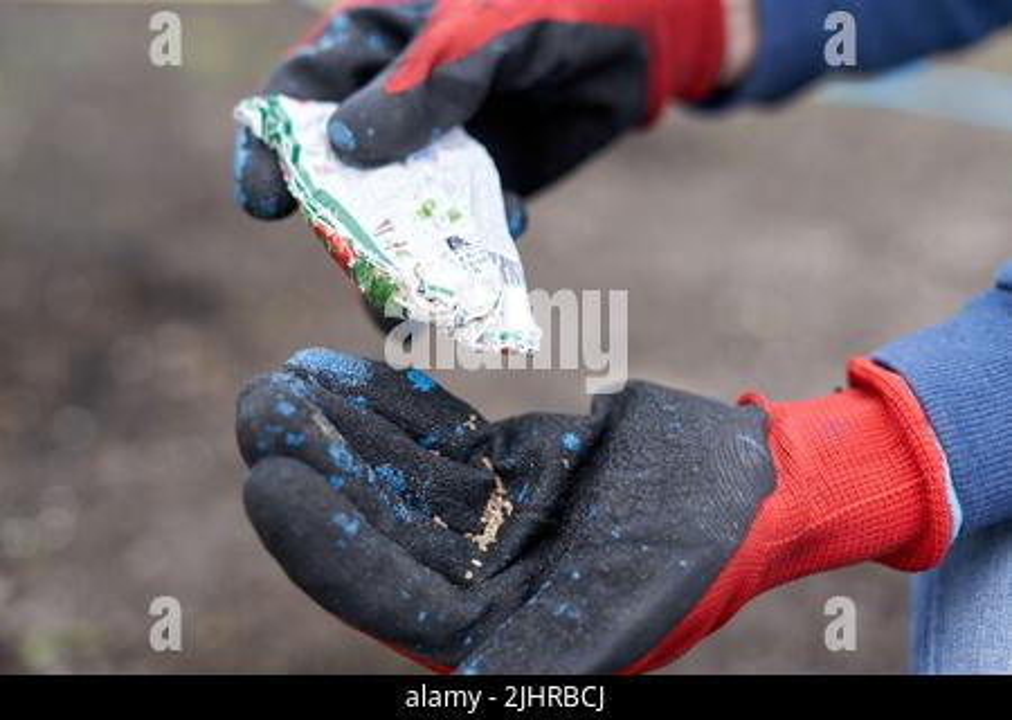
Prompt: The black and red glove seen at (576, 507) to the white paper of packet seen at (408, 226), how far?
Response: As the crow flies, the black and red glove seen at (576, 507) to the white paper of packet seen at (408, 226) is 95mm.

